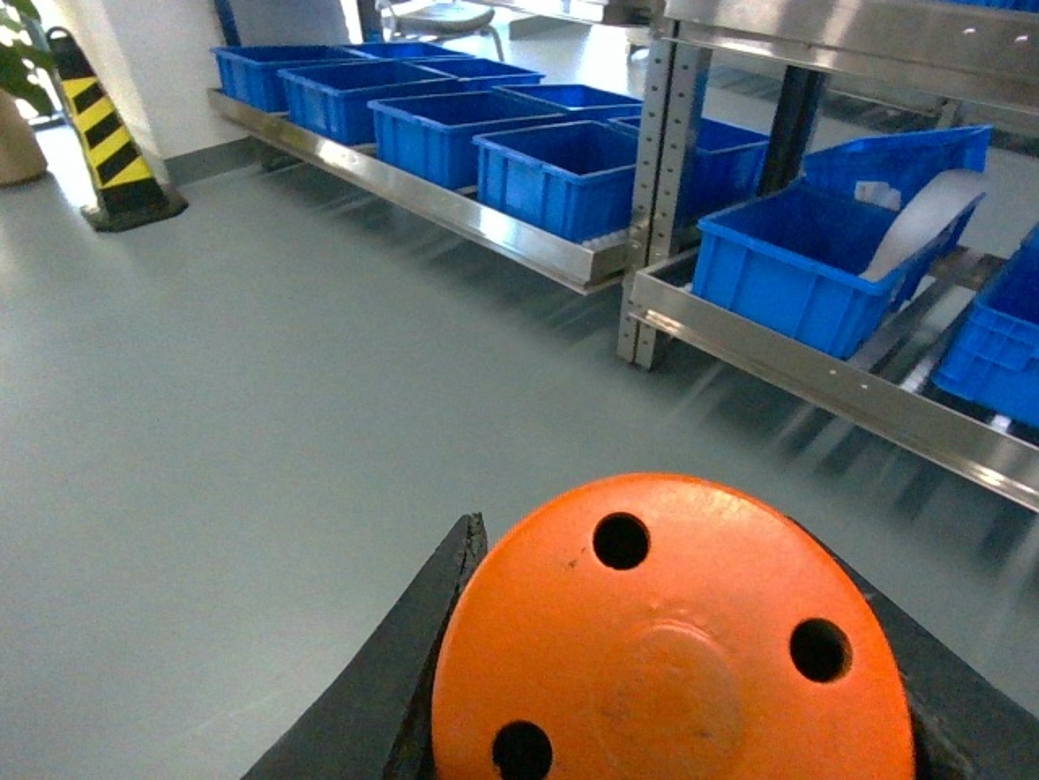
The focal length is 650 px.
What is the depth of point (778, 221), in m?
1.528
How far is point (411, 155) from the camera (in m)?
1.809
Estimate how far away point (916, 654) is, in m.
0.070
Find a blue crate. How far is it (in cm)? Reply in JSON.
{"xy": [560, 177], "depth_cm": 144.7}
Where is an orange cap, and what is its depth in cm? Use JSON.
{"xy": [658, 629], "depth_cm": 6.5}
